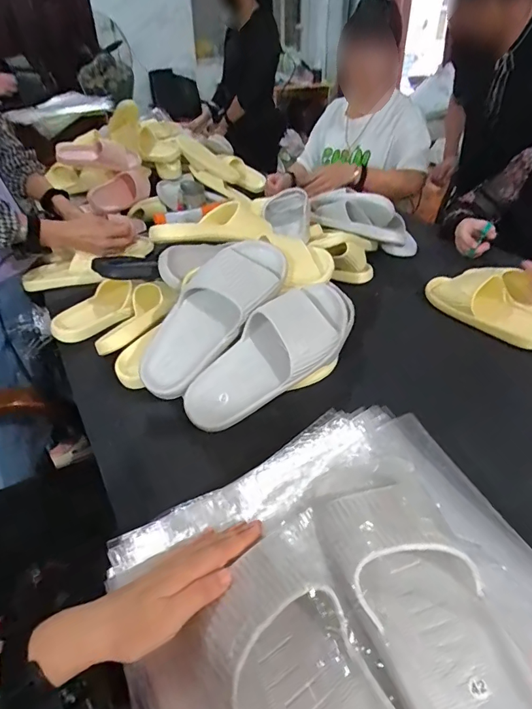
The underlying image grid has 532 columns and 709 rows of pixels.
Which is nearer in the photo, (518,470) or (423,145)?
(518,470)

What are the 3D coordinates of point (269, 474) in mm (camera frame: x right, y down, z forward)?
(4, 133, 478)

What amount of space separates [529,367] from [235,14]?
2.183 meters

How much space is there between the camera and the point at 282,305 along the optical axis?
0.595 meters

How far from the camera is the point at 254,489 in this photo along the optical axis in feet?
1.540

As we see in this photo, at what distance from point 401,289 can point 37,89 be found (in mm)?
1755

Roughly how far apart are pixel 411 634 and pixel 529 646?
0.086 metres

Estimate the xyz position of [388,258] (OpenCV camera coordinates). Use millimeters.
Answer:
(290, -228, 1027)

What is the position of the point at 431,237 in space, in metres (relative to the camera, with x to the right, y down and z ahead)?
(0.433, -0.307, 1.136)

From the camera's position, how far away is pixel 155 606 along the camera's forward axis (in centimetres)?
33.3

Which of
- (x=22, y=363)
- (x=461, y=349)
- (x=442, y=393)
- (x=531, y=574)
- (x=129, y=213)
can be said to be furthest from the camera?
(x=129, y=213)

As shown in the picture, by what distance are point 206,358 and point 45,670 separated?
375 mm

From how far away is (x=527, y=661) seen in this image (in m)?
0.319

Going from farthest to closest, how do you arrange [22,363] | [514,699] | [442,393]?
[22,363]
[442,393]
[514,699]

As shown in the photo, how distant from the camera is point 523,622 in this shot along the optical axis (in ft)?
1.113

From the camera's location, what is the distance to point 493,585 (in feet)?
1.191

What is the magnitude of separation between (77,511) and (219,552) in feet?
2.603

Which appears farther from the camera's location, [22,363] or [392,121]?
[392,121]

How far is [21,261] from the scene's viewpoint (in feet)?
2.935

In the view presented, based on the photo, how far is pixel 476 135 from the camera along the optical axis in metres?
1.507

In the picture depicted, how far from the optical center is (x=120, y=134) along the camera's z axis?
1.608 meters

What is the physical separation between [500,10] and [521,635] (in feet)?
5.087

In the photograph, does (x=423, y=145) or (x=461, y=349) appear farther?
(x=423, y=145)
